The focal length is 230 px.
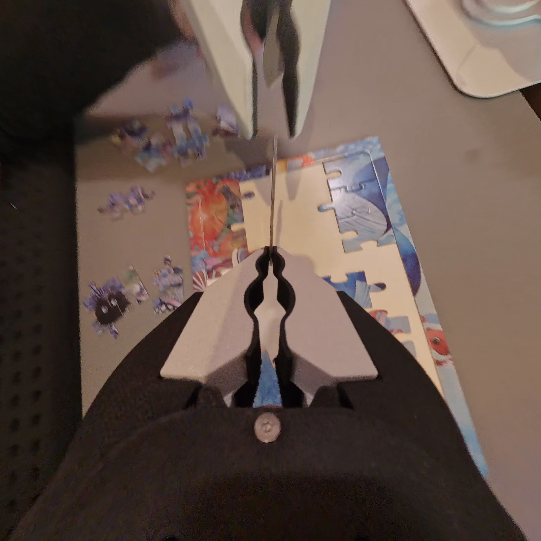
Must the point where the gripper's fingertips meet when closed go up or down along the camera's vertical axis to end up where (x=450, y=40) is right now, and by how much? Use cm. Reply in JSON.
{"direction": "up", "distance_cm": 23.0}

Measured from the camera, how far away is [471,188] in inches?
8.23

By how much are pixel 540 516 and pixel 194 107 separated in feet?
1.605

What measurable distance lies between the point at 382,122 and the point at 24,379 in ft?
1.465

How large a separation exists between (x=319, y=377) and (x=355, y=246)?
0.569ft

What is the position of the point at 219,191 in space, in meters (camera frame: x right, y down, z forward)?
(-0.058, -0.089, 0.256)

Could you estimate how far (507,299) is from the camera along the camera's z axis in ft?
0.608

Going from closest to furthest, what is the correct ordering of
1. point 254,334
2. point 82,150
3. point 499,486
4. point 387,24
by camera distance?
point 254,334, point 499,486, point 387,24, point 82,150

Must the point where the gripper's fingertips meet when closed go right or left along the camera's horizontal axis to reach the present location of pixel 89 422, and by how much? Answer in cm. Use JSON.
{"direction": "left", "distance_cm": 4.3}

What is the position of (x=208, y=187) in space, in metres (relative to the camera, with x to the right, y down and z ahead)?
(-0.071, -0.095, 0.260)

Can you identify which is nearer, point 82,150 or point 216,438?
point 216,438

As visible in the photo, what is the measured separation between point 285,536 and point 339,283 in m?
0.188

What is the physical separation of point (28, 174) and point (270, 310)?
0.348 m

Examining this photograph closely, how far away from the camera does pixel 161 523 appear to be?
0.038 m

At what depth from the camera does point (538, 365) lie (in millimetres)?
173

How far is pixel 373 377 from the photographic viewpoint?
64mm

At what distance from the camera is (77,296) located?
0.842 feet

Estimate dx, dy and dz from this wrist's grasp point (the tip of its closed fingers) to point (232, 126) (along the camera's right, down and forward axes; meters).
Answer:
(-0.046, -0.159, 0.121)

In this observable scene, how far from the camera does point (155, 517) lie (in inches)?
1.50

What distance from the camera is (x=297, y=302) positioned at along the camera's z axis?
90mm

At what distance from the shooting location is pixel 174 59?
317 millimetres

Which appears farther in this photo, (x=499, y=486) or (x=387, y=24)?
(x=387, y=24)

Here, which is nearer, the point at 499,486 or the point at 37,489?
the point at 499,486

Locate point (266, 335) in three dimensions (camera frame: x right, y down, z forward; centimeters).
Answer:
(-0.3, 6.1, 21.2)

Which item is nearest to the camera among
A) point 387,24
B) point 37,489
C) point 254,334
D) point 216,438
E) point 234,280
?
point 216,438

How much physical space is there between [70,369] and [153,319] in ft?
0.315

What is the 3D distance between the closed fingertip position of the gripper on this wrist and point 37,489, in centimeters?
29.3
